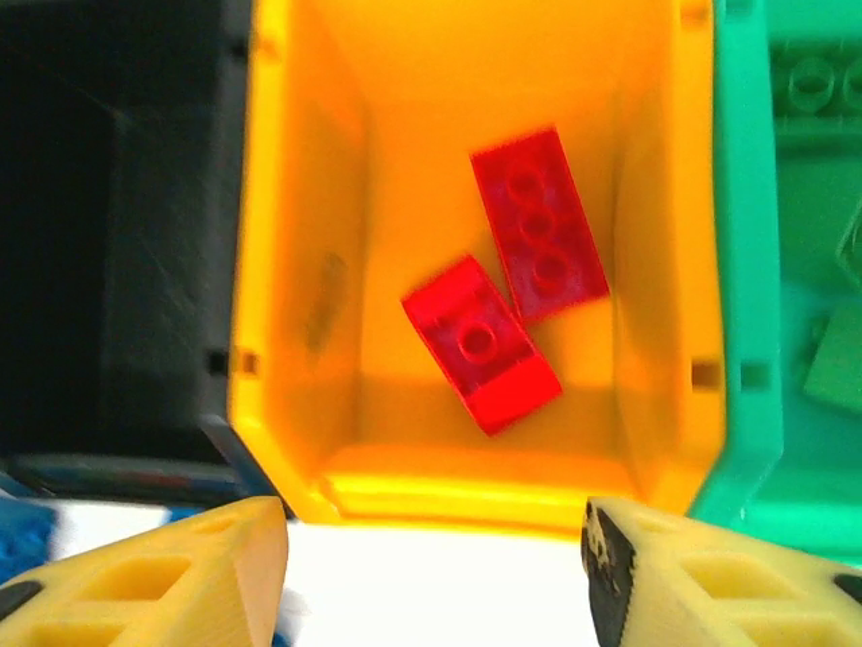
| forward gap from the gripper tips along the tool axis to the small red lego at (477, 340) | 9.9 cm |
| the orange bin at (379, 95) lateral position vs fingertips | 2.1 cm left |
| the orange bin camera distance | 21.9 cm |
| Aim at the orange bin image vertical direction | up |
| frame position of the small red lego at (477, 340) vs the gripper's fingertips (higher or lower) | higher |
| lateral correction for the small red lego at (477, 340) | right |
